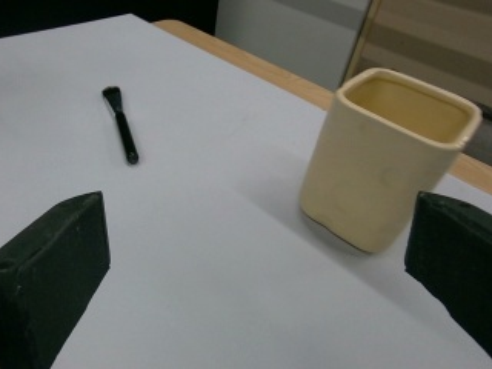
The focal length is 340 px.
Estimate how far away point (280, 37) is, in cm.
156.1
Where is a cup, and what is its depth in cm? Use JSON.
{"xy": [385, 99], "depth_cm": 26.0}
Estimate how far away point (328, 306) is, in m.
0.223
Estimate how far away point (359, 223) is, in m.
0.239
